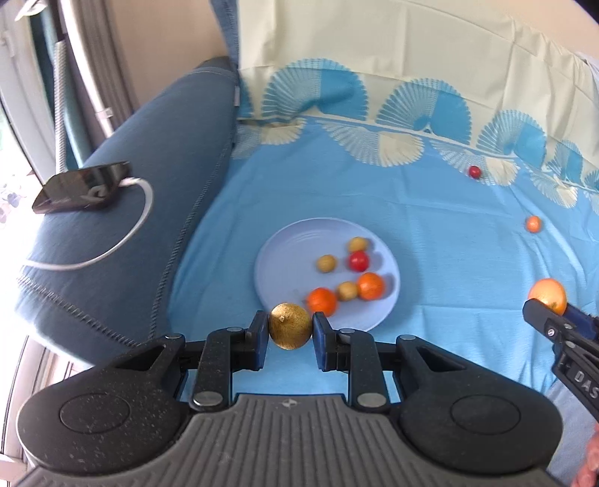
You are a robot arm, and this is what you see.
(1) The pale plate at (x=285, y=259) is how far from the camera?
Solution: The pale plate at (x=285, y=259) sits about 408 mm away.
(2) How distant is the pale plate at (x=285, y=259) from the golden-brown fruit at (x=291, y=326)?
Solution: That's roughly 281 mm.
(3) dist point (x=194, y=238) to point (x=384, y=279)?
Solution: Around 300 mm, point to point.
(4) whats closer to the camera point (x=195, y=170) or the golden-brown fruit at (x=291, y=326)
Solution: Going with the golden-brown fruit at (x=291, y=326).
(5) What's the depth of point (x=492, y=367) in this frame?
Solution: Roughly 296 mm.
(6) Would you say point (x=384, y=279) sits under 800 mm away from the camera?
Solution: Yes.
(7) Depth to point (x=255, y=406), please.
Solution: I'd estimate 58 mm.
